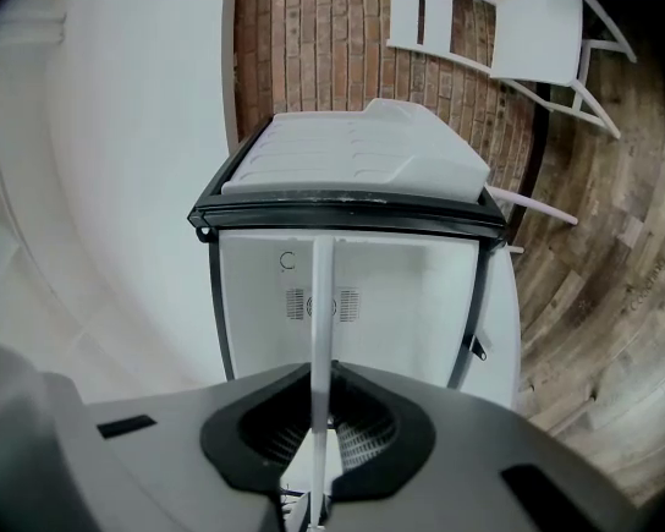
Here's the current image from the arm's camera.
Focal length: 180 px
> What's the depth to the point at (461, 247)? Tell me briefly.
0.283 meters from the camera.
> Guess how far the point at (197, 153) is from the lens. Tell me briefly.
About 0.540 meters.
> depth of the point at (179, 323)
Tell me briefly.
About 1.150 meters from the camera.
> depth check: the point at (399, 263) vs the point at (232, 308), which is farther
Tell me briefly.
The point at (399, 263), it's more distant.
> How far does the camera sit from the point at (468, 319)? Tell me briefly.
Close to 0.273 meters.
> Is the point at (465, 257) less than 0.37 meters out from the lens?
yes
